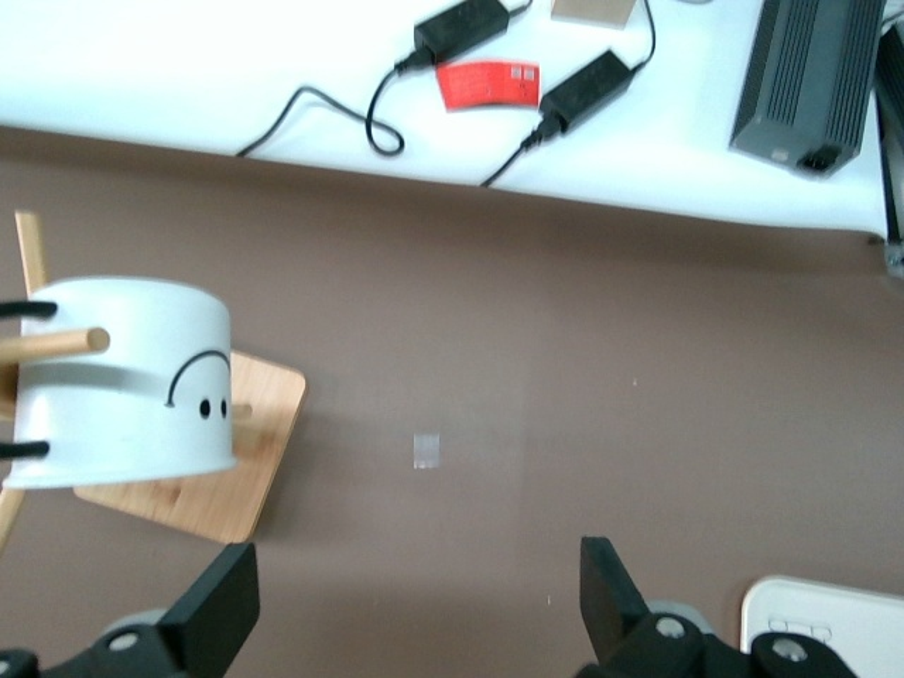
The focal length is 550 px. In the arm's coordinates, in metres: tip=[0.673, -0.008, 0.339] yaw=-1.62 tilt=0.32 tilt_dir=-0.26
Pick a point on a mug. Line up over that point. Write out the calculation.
Mug: at (139, 410)
Going straight down, the gripper lands at: (421, 499)
Gap right in the image ≈ -0.120 m
Gap up in the image ≈ 0.050 m
Image right, in the arm's axes = (cos(yaw), sin(yaw)) = (cos(-1.62), sin(-1.62)) = (-0.049, -0.999)
Image up, in the arm's axes = (-sin(yaw), cos(yaw)) = (0.999, -0.049)
Move = gap right × image right + gap up × image up = -0.120 × (-0.049, -0.999) + 0.050 × (0.999, -0.049) = (0.056, 0.117) m
Goal = tip + move = (0.673, -0.008) + (0.056, 0.117) = (0.729, 0.109) m
Distance to move = √(0.056² + 0.117²) = 0.130 m
Lined up already (within 0.02 m)? 0.130 ≥ 0.02, so no
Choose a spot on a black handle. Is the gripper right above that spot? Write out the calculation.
Black handle: at (10, 310)
Going straight down, the gripper lands at: (421, 499)
Gap right in the image ≈ -0.163 m
Gap up in the image ≈ 0.088 m
Image right, in the arm's axes = (cos(yaw), sin(yaw)) = (cos(-1.62), sin(-1.62)) = (-0.049, -0.999)
Image up, in the arm's axes = (-sin(yaw), cos(yaw)) = (0.999, -0.049)
Move = gap right × image right + gap up × image up = -0.163 × (-0.049, -0.999) + 0.088 × (0.999, -0.049) = (0.096, 0.159) m
Goal = tip + move = (0.673, -0.008) + (0.096, 0.159) = (0.769, 0.151) m
Distance to move = √(0.096² + 0.159²) = 0.186 m
Lined up (within 0.02 m)? 0.186 ≥ 0.02, so no
